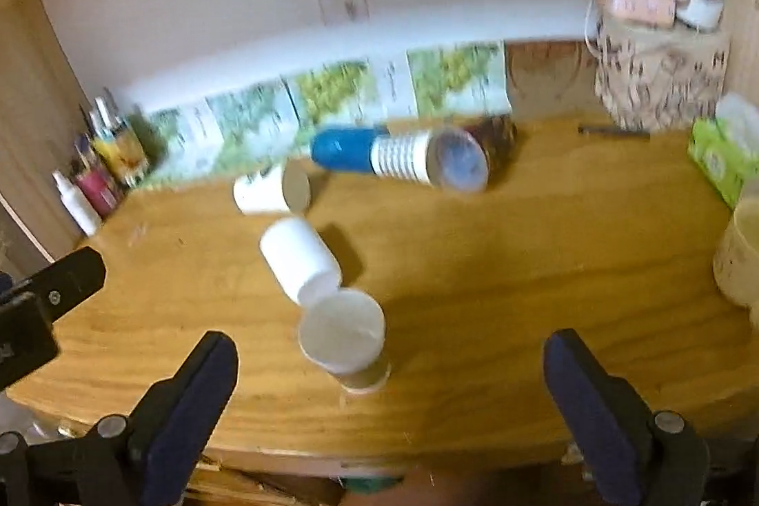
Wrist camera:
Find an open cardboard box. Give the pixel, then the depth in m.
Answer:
No open cardboard box in view, so I can't say.
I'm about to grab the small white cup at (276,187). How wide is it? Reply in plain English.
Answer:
For the small white cup at (276,187), the width is 0.059 m.
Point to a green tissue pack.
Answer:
(731,156)
